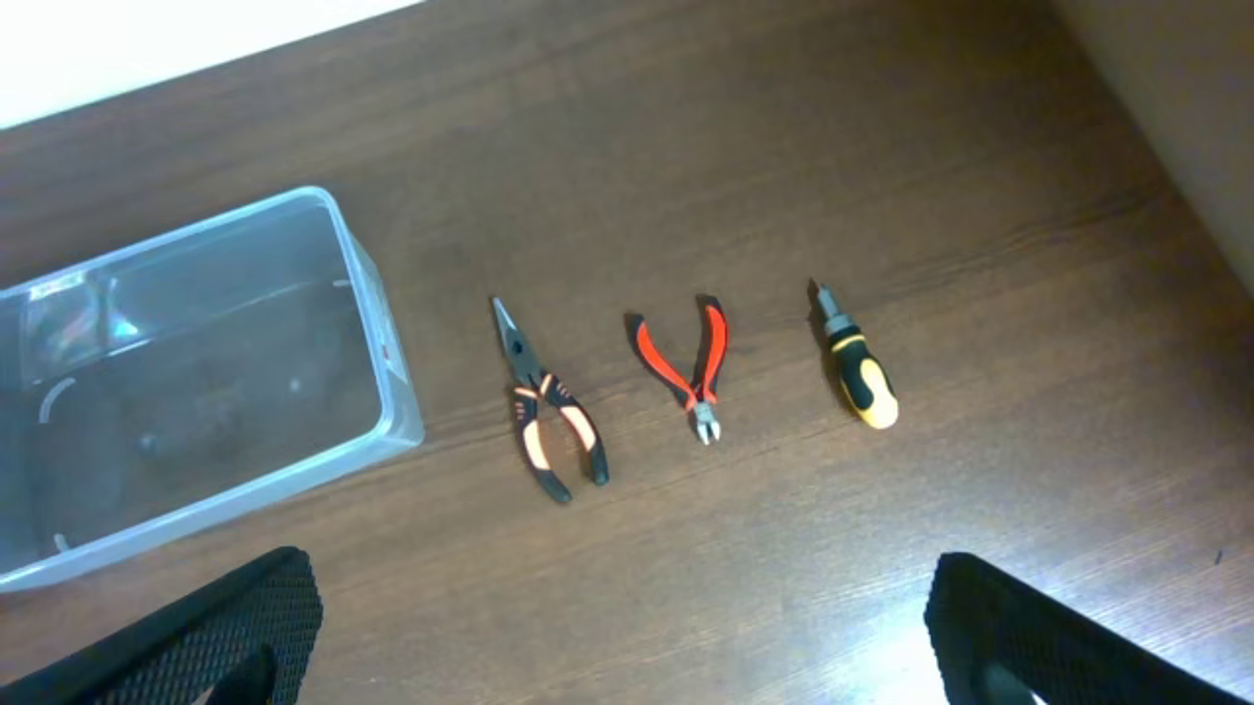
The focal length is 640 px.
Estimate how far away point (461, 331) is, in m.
0.503
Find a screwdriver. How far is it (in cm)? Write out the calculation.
Location: (865, 380)
Edge pixels: (817, 288), (887, 428)
Size in the image = √((887 - 817)² + (428 - 288)²) = 157 px
True size ≈ 11.7 cm
Distance = focal length × true size / size in the image = 640 × 11.7 / 157 = 47.7 cm
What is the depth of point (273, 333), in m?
0.508
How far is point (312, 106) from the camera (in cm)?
57.1
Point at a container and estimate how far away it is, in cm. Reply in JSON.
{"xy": [206, 390], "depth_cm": 49.6}
